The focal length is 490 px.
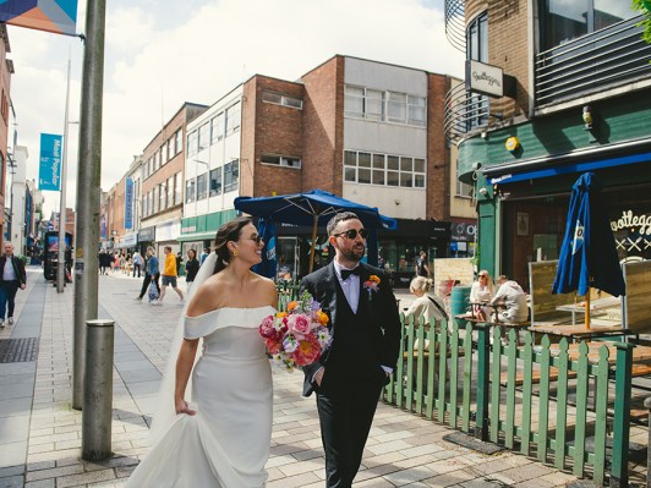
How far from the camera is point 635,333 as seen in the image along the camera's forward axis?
5.77 metres

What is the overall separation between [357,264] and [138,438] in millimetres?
2639

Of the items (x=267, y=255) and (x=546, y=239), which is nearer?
(x=267, y=255)

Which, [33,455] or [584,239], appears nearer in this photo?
[33,455]

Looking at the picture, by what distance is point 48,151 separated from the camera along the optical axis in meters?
24.7

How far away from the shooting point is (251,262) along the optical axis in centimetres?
287

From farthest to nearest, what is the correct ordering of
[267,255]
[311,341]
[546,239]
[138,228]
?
1. [138,228]
2. [546,239]
3. [267,255]
4. [311,341]

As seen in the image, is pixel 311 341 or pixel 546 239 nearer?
pixel 311 341

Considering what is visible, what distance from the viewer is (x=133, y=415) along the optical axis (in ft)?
16.0

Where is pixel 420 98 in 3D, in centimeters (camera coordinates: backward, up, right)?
(-2771, 815, 530)

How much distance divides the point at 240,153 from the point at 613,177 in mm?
21479

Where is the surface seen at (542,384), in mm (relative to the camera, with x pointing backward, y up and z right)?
(-3935, -1115, 1721)

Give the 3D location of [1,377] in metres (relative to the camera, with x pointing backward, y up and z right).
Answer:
(-6.21, -1.68, -4.08)

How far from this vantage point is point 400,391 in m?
5.30

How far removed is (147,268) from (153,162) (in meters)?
35.1

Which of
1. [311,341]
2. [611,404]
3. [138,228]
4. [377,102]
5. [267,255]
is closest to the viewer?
[311,341]

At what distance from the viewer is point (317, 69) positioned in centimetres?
2707

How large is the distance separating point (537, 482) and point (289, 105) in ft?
85.3

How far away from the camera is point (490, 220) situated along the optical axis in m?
11.7

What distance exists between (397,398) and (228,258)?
3.17m

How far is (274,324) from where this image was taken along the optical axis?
8.72 feet

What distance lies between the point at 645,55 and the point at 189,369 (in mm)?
9484

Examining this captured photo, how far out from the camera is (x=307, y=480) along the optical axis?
3515 mm
